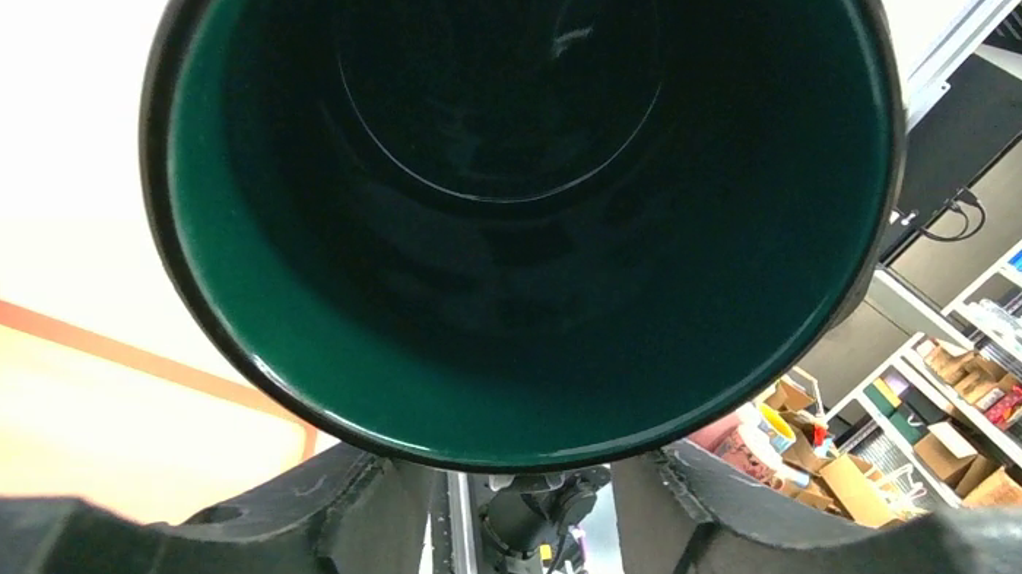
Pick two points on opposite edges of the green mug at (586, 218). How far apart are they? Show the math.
Real size ≈ 8.9 cm
Opposite edges: (151, 218), (885, 218)
Size in pixels = 885 − 151 = 734 px
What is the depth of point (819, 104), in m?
0.08
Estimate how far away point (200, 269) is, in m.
0.08
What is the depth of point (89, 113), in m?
0.63
